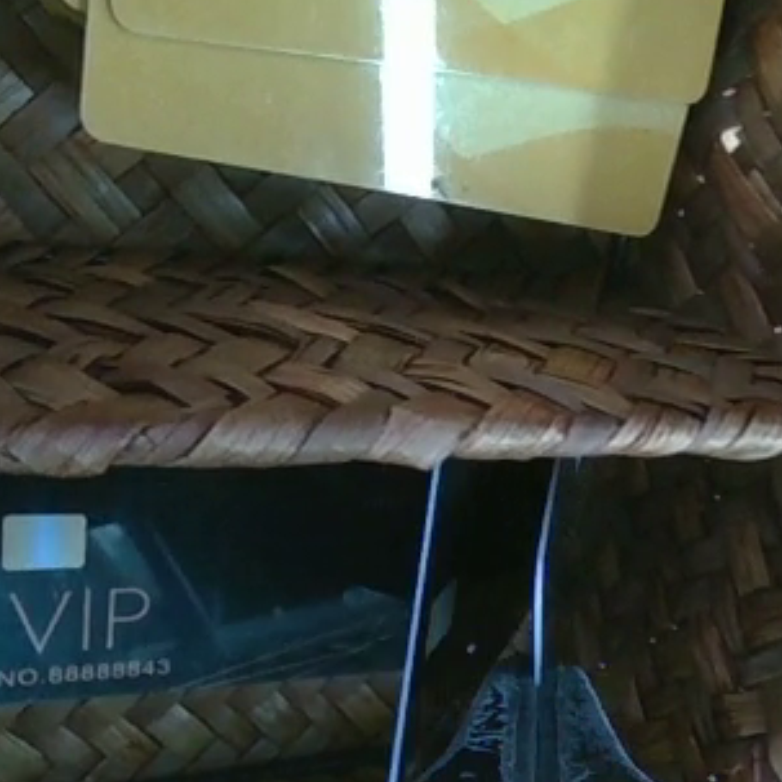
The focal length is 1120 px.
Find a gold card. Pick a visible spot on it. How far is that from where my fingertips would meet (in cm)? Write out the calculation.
Where the fingertips would meet: pixel (538, 684), depth ≈ 14.9 cm
Gold card: pixel (548, 153), depth ≈ 16.0 cm
Forward = object depth − fingertip depth = 16.0 − 14.9 = 1.1 cm
Right of the fingertips ≈ 0.1 cm
Down from the fingertips ≈ -7.5 cm
Straight-line distance = √(forward² + right² + down²) = √(1.1² + 0.1² + (-7.5)²) = 7.6 cm
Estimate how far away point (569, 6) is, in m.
0.15
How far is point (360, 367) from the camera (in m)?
0.12
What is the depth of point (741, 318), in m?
0.18
